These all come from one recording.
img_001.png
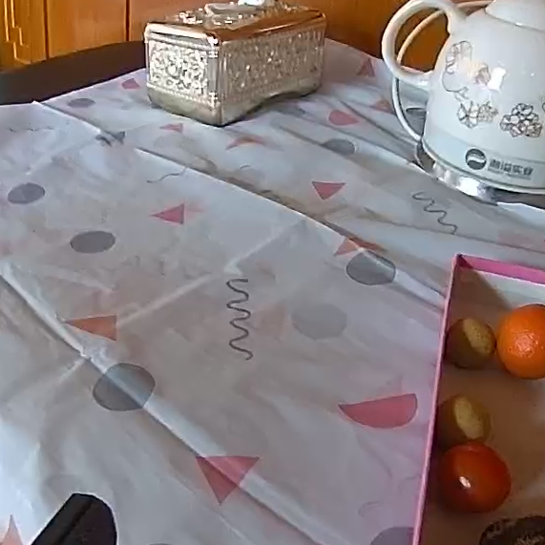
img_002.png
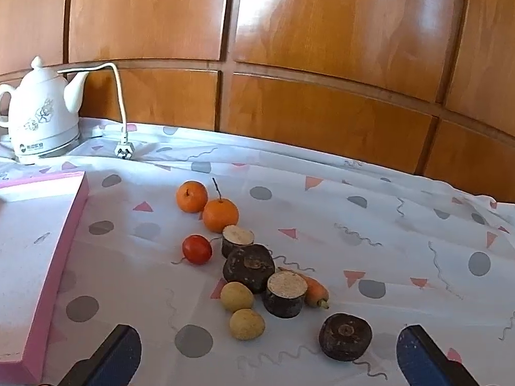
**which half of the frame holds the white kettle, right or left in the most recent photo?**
left

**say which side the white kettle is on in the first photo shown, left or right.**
right

